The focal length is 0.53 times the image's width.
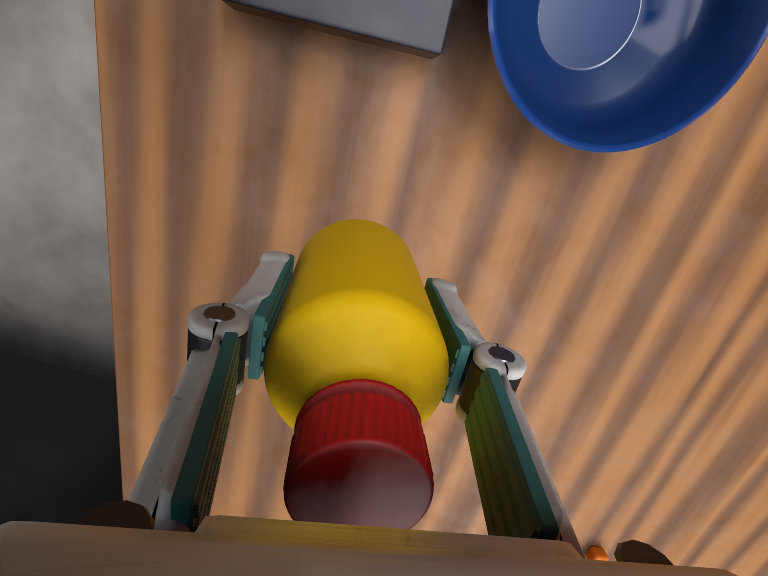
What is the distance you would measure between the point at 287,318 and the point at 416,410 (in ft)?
0.15

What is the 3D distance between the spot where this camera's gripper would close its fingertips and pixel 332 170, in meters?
0.14

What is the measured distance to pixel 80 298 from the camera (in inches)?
47.39

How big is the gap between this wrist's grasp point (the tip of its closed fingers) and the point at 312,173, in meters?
0.14

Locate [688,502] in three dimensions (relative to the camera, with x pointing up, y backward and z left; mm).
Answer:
(-230, -446, -327)

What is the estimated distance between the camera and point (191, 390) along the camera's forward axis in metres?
0.10

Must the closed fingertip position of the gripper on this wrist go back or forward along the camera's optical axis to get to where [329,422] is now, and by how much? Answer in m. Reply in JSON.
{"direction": "back", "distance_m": 0.080}

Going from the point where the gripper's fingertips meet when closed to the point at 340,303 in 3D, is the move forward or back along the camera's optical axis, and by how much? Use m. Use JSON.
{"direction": "back", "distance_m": 0.053}

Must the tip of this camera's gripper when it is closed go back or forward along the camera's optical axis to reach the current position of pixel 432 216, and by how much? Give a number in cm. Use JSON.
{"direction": "forward", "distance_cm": 12.4}

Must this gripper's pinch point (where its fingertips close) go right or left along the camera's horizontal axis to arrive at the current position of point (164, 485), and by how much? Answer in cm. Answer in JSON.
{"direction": "left", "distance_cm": 2.6}

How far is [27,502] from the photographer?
0.70m

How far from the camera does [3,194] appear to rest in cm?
107.3

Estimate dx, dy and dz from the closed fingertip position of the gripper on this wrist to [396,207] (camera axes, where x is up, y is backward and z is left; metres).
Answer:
(0.065, -0.120, -0.019)

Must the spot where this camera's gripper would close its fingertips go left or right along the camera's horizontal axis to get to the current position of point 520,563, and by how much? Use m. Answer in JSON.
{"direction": "right", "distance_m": 0.027}

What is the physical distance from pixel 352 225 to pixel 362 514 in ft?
0.40

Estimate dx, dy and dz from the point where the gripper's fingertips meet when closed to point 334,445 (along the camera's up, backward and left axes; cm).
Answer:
(-2.4, 8.6, 0.0)

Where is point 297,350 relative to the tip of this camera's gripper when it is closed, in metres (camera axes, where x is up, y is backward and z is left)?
(-0.009, 0.054, 0.014)

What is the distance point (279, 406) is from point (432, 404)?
0.05 meters

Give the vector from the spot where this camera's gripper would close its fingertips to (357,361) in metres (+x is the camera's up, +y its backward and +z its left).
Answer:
(-0.012, 0.059, -0.003)

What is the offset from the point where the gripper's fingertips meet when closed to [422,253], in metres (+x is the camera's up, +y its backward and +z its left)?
(0.034, -0.135, -0.039)
